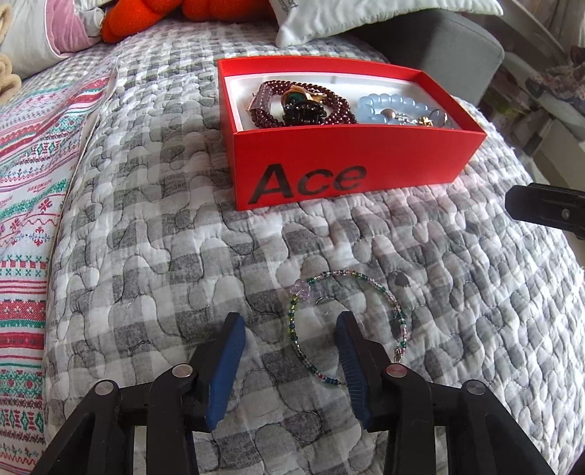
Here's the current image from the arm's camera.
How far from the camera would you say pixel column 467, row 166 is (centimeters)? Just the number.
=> 21.6
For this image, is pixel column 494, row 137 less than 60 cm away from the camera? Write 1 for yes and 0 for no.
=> 1
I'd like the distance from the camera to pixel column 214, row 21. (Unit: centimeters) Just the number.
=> 42.2
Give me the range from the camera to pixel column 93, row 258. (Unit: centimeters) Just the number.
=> 12.7
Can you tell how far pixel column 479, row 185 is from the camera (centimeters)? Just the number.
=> 20.4
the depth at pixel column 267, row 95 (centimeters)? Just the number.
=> 15.0
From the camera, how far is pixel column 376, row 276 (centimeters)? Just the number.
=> 14.4
